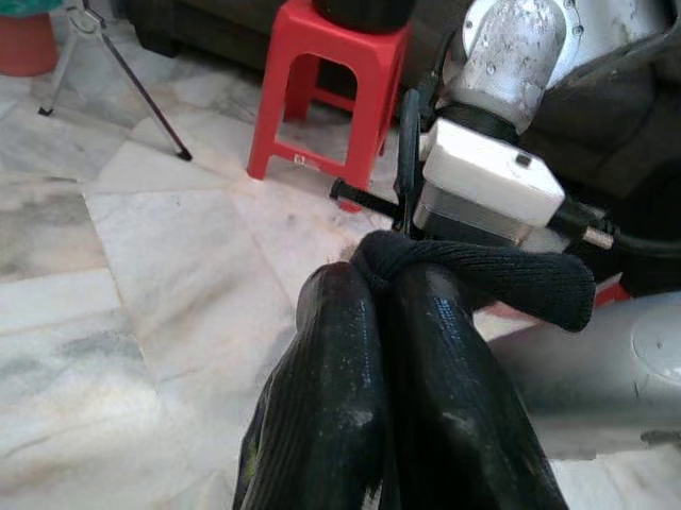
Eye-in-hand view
Q1. Distance from camera: which is greater, the spot at (85, 301) or the spot at (481, 209)? Reply in plain English.
A1. The farther one is the spot at (85, 301).

Q2. Checking: how far is the spot at (138, 459) from my camera right now, in inches? Reply in plain English.
A2. Around 28.2 inches.

Q3. In the actual world, the spot at (115, 324) is how far from the spot at (195, 232), in inches? Reply in plain English.
A3. ~11.2 inches

Q4. Nearer to camera: the spot at (195, 232), or the spot at (115, 324)? Reply in plain English.
A4. The spot at (115, 324) is nearer.

Q5. Compute the depth of the spot at (61, 294) in camera coordinates. Answer in inches. Reply in plain English.
A5. It's about 34.0 inches away.

Q6. What is the direct line distance between the spot at (138, 459) and the spot at (85, 301), in inches? Reply in plain English.
A6. About 13.5 inches apart.

Q7. Please tell me the depth of the spot at (202, 351) as seen from the camera. Answer in inches. Reply in plain English.
A7. The depth is 33.8 inches.

